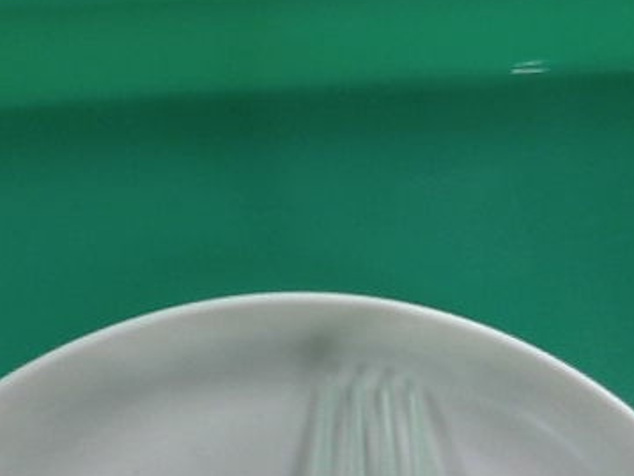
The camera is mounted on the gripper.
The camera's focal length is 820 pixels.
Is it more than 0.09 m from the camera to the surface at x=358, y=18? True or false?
True
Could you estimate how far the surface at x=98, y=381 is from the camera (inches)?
5.8 in
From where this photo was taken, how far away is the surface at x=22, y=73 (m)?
0.155 m
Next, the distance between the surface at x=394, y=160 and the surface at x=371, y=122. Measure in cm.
0.9 cm
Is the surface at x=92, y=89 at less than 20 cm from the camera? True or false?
True
